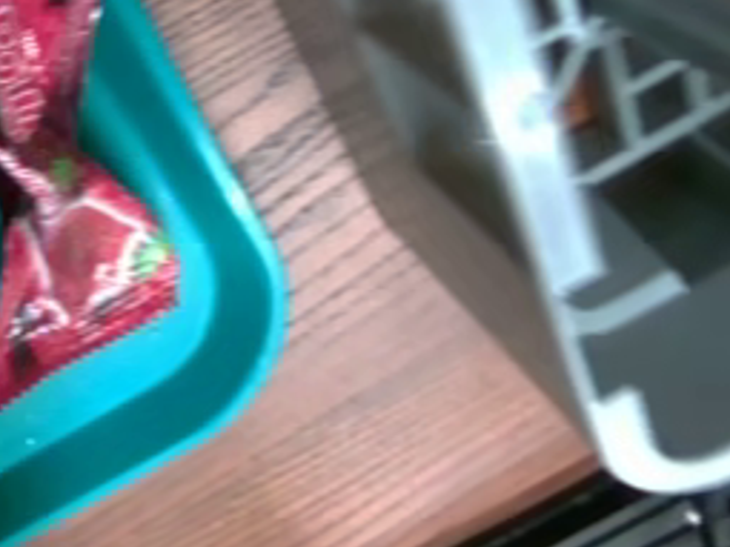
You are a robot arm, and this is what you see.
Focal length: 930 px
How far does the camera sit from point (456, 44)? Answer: The depth is 11.7 cm.
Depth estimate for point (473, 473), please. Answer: The camera is 32.8 cm from point (473, 473).
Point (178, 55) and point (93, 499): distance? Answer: ~12.3 cm
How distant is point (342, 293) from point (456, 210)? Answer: Approximately 9.8 cm.
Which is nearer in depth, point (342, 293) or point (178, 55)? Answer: Point (178, 55) is closer.
